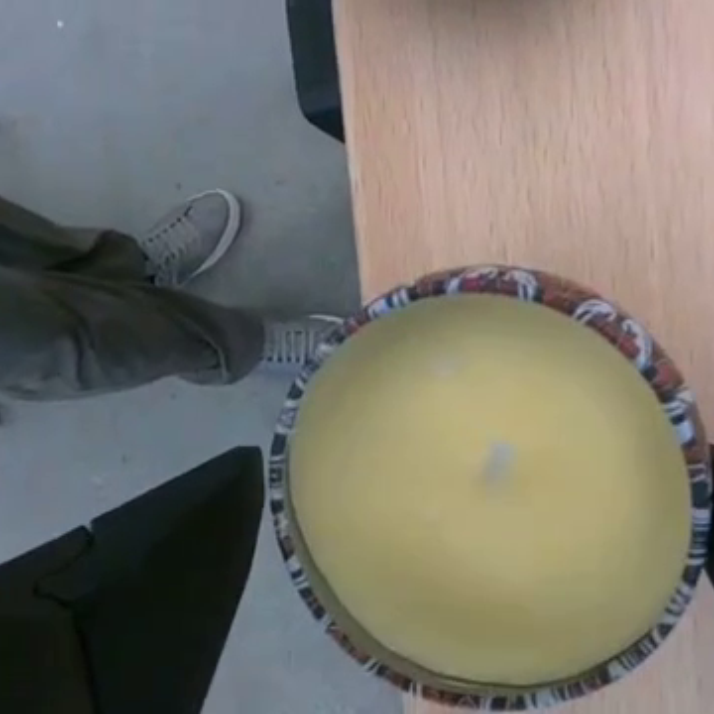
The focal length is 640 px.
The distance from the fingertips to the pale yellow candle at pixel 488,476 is 1.0 inches.
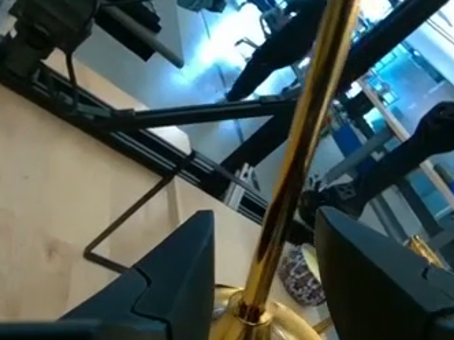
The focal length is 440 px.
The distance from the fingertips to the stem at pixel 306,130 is 1.2 inches.
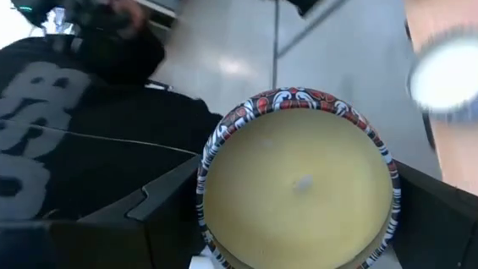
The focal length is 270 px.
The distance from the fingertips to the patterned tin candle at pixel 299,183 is 0.7 inches.
